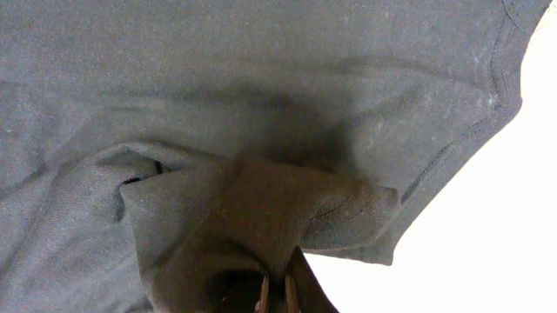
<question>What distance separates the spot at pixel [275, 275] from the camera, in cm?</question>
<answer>It's about 8 centimeters away.</answer>
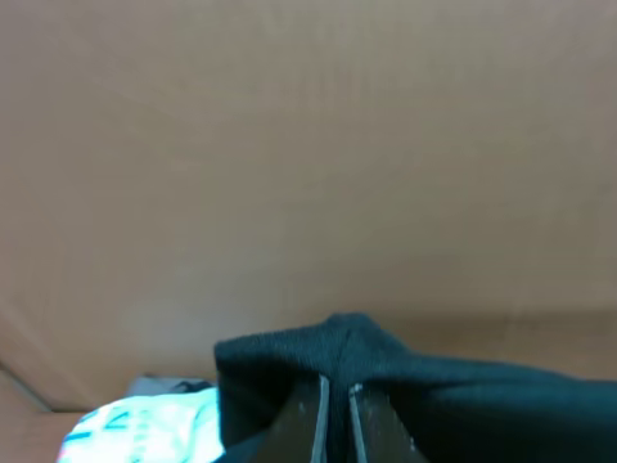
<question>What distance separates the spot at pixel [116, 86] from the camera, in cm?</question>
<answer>It's about 38 centimeters away.</answer>
